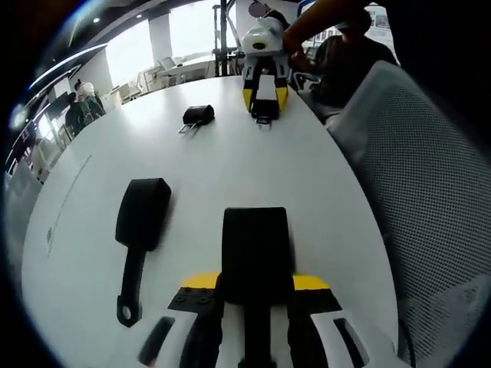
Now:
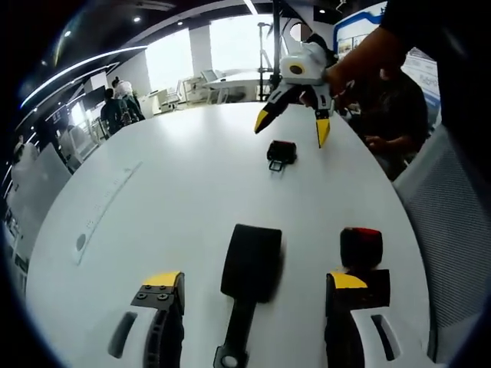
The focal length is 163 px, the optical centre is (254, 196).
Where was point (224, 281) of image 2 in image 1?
[121, 222]
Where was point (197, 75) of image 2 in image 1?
[157, 64]
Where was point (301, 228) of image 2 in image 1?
[197, 175]
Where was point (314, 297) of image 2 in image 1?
[199, 238]
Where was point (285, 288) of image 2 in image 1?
[172, 229]
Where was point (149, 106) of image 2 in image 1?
[111, 102]
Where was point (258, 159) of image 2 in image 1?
[178, 126]
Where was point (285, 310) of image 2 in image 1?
[171, 250]
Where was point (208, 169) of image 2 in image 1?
[138, 144]
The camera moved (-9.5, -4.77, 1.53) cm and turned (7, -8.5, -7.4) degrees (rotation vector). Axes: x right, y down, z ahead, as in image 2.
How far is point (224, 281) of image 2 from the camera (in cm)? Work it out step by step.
In image 1: (121, 222)
Lens distortion: too large to triangulate
Depth ≈ 12.6 cm
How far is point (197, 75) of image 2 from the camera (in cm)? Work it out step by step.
In image 1: (157, 64)
Lens distortion: too large to triangulate
Depth ≈ 299.9 cm
